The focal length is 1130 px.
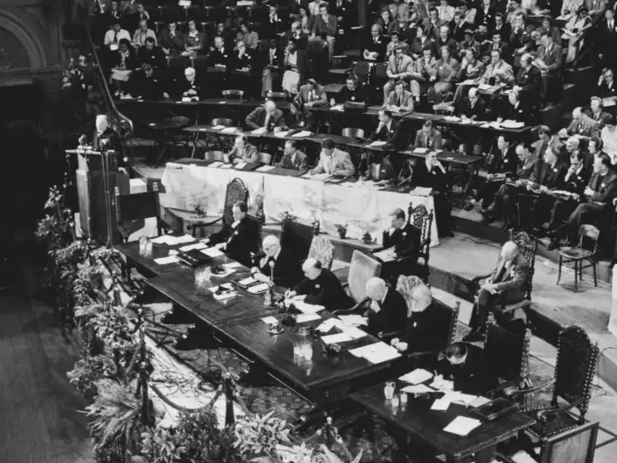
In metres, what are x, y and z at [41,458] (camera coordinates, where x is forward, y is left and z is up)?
(9.72, 2.26, -1.91)

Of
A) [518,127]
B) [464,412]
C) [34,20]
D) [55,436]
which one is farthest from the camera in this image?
[34,20]

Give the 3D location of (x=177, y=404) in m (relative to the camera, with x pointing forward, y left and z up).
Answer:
(7.90, 0.91, -1.20)

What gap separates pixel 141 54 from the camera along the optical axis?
17774 millimetres

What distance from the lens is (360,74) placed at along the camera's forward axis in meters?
17.2

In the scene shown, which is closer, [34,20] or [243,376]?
[243,376]

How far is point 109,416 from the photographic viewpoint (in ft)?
25.9

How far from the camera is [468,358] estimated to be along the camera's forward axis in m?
8.61

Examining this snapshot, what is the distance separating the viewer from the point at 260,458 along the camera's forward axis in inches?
273

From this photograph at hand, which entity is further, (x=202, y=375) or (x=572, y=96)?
(x=572, y=96)

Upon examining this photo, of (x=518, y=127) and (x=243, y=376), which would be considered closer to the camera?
(x=243, y=376)

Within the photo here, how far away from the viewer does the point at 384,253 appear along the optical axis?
11.7 meters

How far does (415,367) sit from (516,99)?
6.79m

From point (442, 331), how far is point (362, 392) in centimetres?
123

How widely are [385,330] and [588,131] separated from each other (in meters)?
5.82

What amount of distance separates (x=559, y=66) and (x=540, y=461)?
9.60 meters

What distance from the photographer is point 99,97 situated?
17.4m

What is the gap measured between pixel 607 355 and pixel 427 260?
2543 millimetres

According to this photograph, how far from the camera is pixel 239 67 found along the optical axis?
58.8ft

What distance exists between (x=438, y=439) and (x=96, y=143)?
7217 mm

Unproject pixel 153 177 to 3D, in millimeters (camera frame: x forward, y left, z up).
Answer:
(16273, 2202, 765)

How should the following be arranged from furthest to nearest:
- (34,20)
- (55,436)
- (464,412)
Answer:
1. (34,20)
2. (55,436)
3. (464,412)

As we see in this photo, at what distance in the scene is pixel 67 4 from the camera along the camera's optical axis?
19998 millimetres
